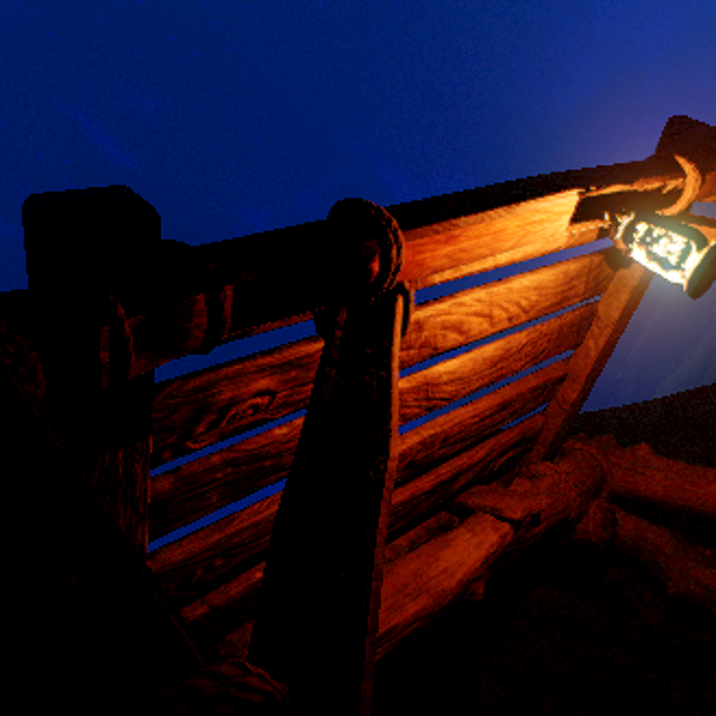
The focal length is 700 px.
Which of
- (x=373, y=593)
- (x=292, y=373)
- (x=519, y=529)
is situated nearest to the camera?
(x=373, y=593)

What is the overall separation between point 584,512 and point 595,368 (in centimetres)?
109

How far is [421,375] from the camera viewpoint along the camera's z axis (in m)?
3.54

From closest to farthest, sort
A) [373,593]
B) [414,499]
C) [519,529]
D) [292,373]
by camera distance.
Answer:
[373,593]
[292,373]
[414,499]
[519,529]

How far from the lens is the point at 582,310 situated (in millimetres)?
4668

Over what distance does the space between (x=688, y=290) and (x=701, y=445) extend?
4.64m

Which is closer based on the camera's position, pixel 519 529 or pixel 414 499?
pixel 414 499

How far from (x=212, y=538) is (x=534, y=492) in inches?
110

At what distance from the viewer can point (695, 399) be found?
335 inches

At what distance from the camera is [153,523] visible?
2.56 m

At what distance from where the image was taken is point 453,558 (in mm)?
4237

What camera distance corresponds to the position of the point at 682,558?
17.3 ft

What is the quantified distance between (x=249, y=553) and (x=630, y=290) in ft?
9.84

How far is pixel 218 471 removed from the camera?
2.69m

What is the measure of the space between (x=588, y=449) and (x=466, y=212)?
11.6 feet

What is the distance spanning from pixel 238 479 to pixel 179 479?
0.32 m

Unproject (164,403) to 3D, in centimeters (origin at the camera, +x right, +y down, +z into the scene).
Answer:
(-65, 16, 231)

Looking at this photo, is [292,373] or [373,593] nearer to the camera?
[373,593]

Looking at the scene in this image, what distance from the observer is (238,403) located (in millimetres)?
2587

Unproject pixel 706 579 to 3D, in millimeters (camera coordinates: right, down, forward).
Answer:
(2613, 1687, 5113)

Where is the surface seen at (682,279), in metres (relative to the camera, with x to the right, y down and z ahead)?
(1.33, -0.29, 3.04)

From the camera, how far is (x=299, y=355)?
2.71 meters
